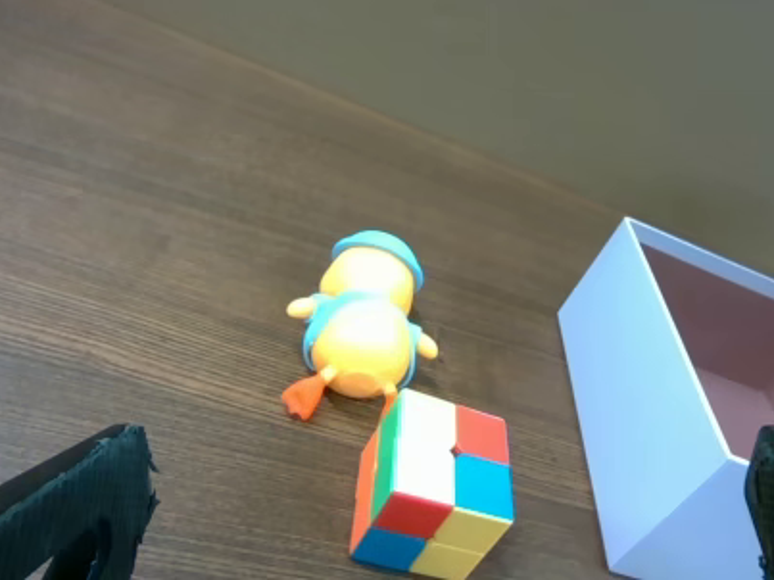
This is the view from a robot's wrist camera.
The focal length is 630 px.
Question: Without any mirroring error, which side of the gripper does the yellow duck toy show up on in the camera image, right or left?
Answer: left

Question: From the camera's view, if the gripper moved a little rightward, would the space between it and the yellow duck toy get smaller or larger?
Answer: larger

